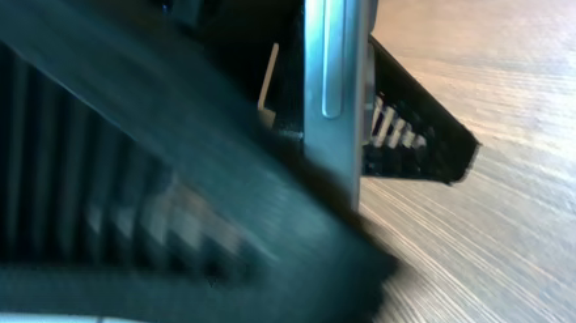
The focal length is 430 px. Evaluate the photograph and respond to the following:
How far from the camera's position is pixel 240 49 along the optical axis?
134 millimetres

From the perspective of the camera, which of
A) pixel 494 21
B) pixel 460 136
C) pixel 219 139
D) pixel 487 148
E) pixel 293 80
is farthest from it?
pixel 494 21

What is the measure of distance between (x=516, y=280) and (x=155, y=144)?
8.30 inches

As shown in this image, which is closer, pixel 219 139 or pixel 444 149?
pixel 219 139

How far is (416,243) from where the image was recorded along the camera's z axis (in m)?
0.285

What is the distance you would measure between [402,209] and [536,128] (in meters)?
0.119

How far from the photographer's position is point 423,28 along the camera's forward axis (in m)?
0.346

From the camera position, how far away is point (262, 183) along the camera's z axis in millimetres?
47

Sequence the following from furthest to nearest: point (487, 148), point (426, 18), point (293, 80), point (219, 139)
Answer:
point (426, 18) > point (487, 148) > point (293, 80) > point (219, 139)

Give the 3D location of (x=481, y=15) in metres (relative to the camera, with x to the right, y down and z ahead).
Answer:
(0.133, -0.101, 0.280)

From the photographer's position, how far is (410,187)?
30.8 centimetres

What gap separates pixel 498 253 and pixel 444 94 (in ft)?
0.409

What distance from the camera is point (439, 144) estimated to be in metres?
0.123

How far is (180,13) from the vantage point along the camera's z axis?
116 mm

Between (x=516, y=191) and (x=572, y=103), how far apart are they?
0.052 metres

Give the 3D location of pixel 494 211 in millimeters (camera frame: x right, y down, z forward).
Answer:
(115, 28, 227)

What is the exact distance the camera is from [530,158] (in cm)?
21.2

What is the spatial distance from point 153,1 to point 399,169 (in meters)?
0.084

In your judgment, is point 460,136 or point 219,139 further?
point 460,136

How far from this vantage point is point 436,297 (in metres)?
0.253

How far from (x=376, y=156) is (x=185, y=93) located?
95 mm

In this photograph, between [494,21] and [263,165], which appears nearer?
[263,165]

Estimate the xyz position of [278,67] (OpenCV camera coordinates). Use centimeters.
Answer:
(-0.3, -3.3, 14.9)
